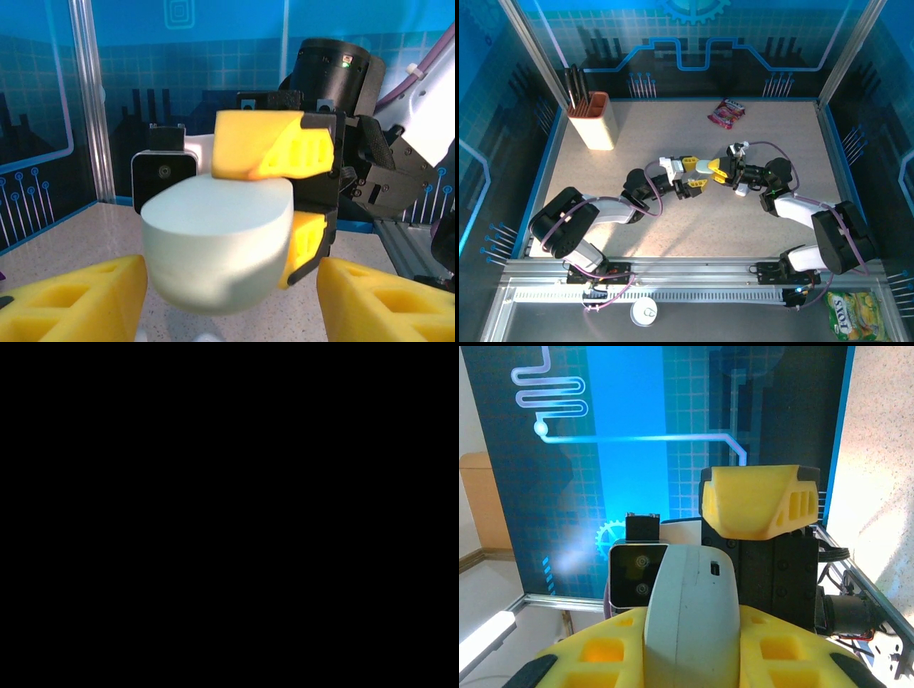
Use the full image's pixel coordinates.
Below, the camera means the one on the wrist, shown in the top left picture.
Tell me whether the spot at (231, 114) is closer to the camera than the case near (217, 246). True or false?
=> False.
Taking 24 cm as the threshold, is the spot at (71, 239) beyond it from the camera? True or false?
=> True.
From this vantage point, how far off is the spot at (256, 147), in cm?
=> 9
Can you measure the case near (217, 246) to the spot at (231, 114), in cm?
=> 6
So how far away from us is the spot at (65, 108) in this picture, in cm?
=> 68
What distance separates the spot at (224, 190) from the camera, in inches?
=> 3
